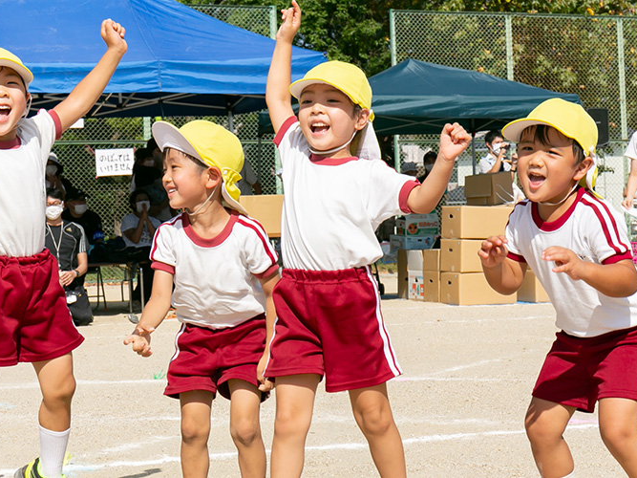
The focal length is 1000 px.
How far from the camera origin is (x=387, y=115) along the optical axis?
13.4 meters

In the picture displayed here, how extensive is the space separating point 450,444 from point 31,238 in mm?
2409

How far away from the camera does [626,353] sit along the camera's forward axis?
382cm

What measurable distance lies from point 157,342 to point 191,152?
5518 mm

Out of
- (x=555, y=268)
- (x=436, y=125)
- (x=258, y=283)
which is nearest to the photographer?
(x=555, y=268)

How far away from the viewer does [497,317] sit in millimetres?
11341

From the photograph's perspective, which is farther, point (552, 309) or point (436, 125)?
point (436, 125)

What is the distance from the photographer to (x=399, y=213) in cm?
400

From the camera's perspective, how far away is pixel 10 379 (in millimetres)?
7518

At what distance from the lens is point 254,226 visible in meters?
4.17

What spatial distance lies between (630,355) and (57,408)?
92.6 inches

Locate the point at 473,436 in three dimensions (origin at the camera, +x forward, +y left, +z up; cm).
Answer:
(538, -82, -105)

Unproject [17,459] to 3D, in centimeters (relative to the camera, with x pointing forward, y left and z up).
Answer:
(494, 151, -111)

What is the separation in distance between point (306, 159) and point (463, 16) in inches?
586

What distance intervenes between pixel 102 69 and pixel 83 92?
139 millimetres

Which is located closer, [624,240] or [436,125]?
[624,240]

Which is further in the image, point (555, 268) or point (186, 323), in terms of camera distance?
point (186, 323)

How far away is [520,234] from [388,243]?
14796 mm

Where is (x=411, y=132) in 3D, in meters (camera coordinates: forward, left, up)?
(15.94, -1.47, 1.69)

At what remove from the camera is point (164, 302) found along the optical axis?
414 cm

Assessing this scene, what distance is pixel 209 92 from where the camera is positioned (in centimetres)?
1119

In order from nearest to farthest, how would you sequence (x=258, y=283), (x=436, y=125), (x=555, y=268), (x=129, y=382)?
(x=555, y=268) → (x=258, y=283) → (x=129, y=382) → (x=436, y=125)

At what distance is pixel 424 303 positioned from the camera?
13.3m
